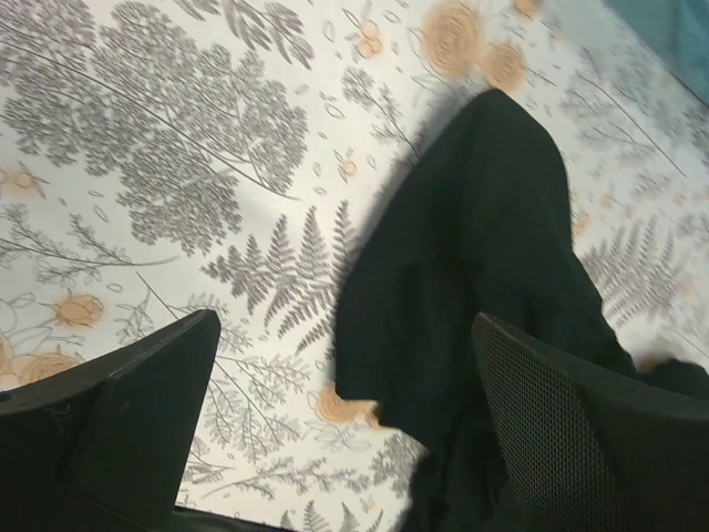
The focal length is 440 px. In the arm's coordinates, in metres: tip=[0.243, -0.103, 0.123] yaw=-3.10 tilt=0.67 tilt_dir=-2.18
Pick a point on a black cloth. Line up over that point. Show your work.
Black cloth: pixel (471, 238)
Where the gripper would land: (259, 239)
Error right in the picture: about 0.100 m
Error up in the picture: about 0.004 m
Picture right, in the arm's axes = (cos(yaw), sin(yaw)) = (cos(-3.10), sin(-3.10)) = (-0.999, -0.042)
Picture up, in the arm's axes = (-sin(yaw), cos(yaw)) = (0.042, -0.999)
Move = error right * picture right + error up * picture up = 0.100 * (-0.999, -0.042) + 0.004 * (0.042, -0.999) = (-0.100, -0.008) m
New position = tip + move = (0.243, -0.103) + (-0.100, -0.008) = (0.143, -0.111) m
Length of the move = sqrt((-0.100)^2 + (-0.008)^2) = 0.100 m
Lined up to begin with (within 0.02 m)? 0.100 >= 0.02, so no
